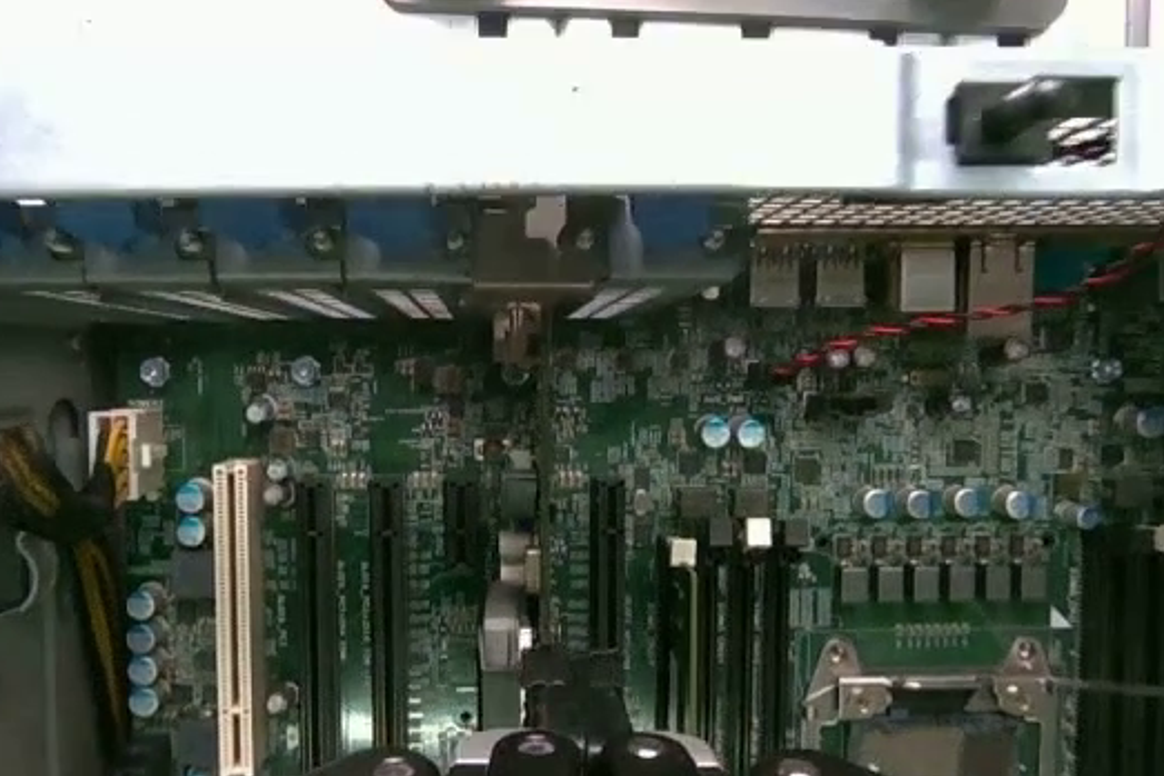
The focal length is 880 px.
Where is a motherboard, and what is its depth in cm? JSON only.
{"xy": [822, 545], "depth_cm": 24.9}
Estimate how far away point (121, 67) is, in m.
0.093
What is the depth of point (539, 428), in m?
0.242
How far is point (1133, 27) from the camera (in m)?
0.266
